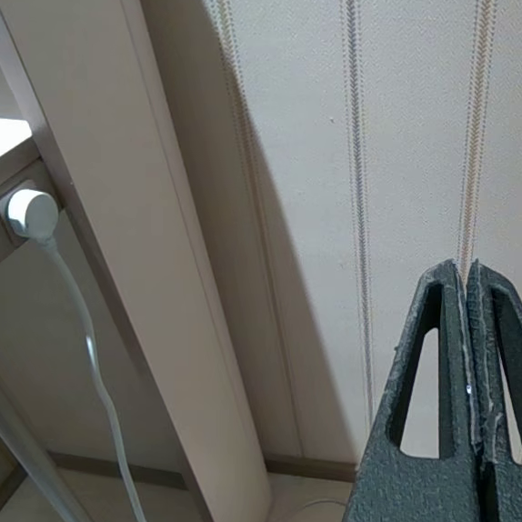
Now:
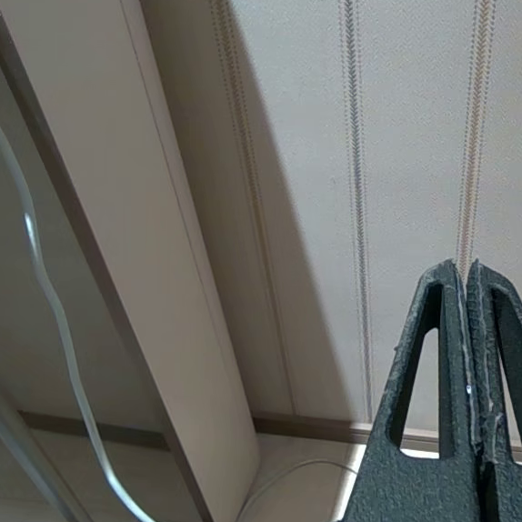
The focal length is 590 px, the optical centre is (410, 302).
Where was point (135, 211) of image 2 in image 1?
[169, 306]
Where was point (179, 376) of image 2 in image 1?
[205, 440]
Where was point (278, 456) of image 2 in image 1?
[288, 495]
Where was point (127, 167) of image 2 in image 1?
[163, 270]
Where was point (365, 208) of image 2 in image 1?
[371, 288]
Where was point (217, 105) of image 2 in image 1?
[239, 202]
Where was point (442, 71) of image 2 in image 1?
[440, 182]
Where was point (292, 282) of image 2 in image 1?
[304, 345]
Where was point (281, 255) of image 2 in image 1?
[294, 323]
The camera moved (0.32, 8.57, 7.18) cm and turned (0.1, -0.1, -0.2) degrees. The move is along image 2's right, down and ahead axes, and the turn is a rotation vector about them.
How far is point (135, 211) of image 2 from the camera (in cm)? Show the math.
Match in image 1: (169, 306)
Lens distortion: small
Without the rotation = (169, 306) rotated by (-0.1, 0.1, 0.2) degrees = (170, 306)
Disparity in y = 306 − 211 = 95 px
Pixels from centre = 306 − 302 = 4 px
Depth = (focal length × move down − pixels from centre × move ahead) / disparity = (590 × 8.57 − 4 × 7.18) / 95 = (5056.3 − 28.72) / 95 = 5027.58 / 95 = 52.9 cm
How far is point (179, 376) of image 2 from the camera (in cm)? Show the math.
Match in image 1: (205, 440)
Lens distortion: small
Without the rotation = (205, 440) rotated by (-0.1, 0.1, 0.2) degrees = (206, 440)
Disparity in y = 440 − 376 = 64 px
Pixels from centre = 440 − 302 = 138 px
Depth = (focal length × move down − pixels from centre × move ahead) / disparity = (590 × 8.57 − 138 × 7.18) / 64 = (5056.3 − 990.84) / 64 = 4065.46 / 64 = 63.5 cm
